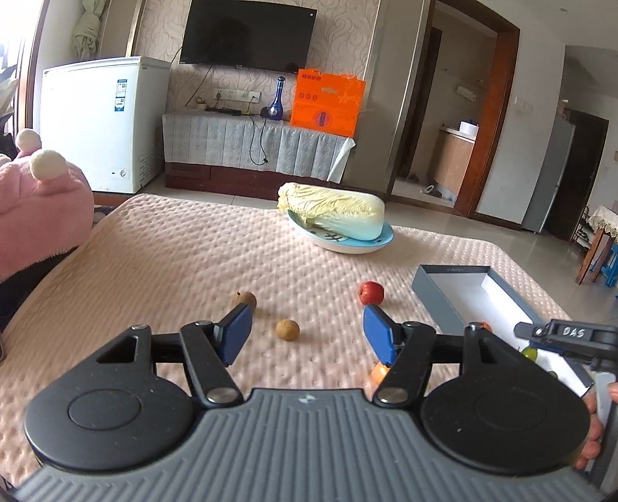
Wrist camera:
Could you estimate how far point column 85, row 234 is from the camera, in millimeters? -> approximately 331 mm
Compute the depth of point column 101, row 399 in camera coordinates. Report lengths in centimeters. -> approximately 4.8 cm
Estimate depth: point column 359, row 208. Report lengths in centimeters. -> approximately 49.7 cm
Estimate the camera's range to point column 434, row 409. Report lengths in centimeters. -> approximately 5.2 cm
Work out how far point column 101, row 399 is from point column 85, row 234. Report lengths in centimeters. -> approximately 39.9 cm
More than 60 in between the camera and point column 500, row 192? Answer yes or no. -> yes
